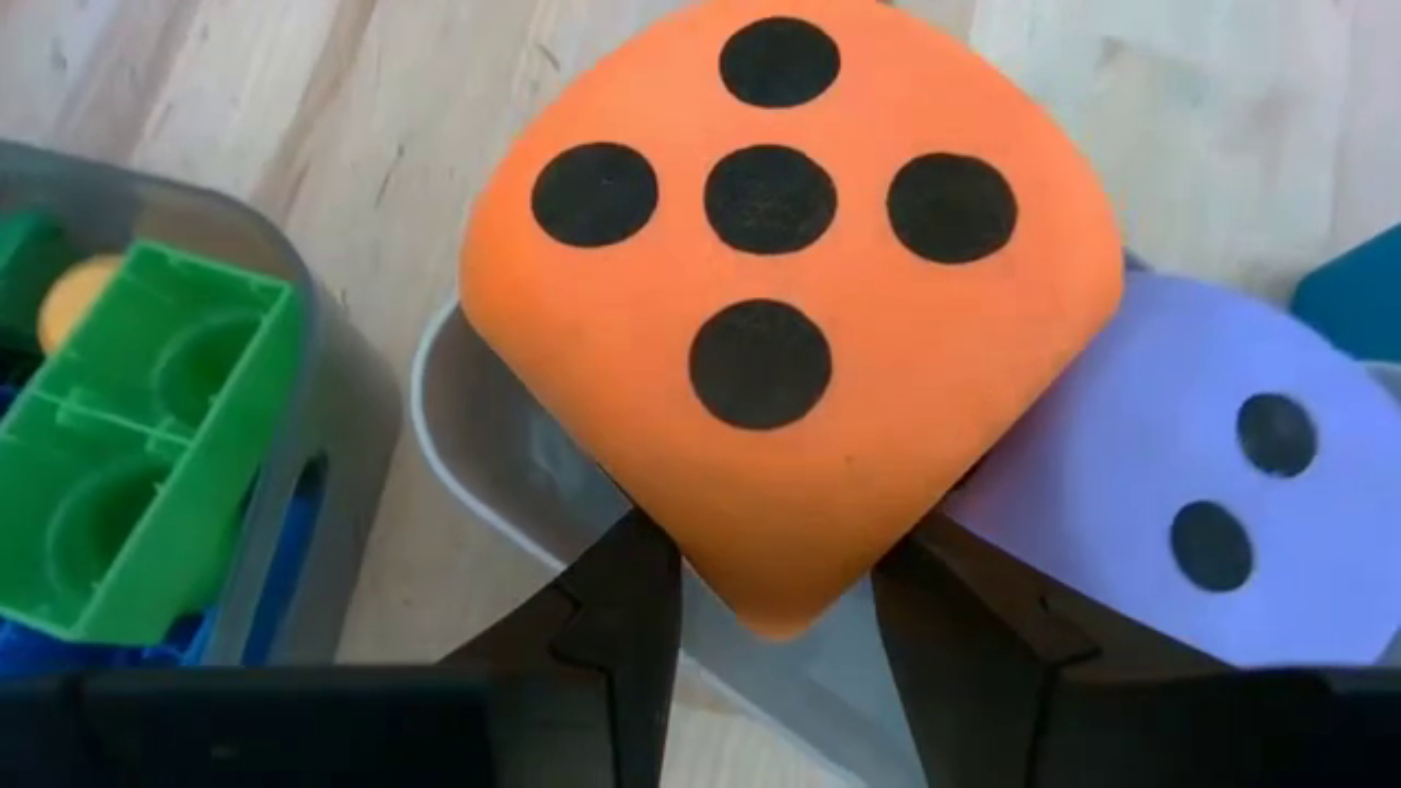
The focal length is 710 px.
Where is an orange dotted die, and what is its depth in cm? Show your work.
Location: (795, 261)
Edges: (590, 450), (992, 69)
Size in pixels = √((992 - 590)² + (450 - 69)²) = 554 px
Actual size ≈ 7.2 cm
Distance from the camera = focal length × actual size / size in pixels = 710 × 7.2 / 554 = 9.2 cm
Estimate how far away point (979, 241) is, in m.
0.09
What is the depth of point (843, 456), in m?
0.08
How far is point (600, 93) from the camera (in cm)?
9.6
